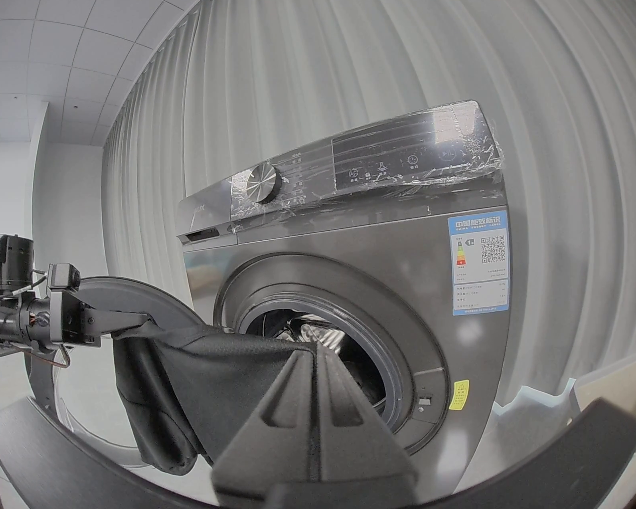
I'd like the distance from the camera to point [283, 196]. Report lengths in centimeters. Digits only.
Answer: 27.6
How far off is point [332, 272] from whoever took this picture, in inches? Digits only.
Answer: 10.9
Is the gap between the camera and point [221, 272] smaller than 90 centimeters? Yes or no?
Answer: Yes
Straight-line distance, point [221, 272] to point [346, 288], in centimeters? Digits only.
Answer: 24.7
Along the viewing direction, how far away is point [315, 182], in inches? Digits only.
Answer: 10.0
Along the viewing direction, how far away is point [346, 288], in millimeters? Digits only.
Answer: 273
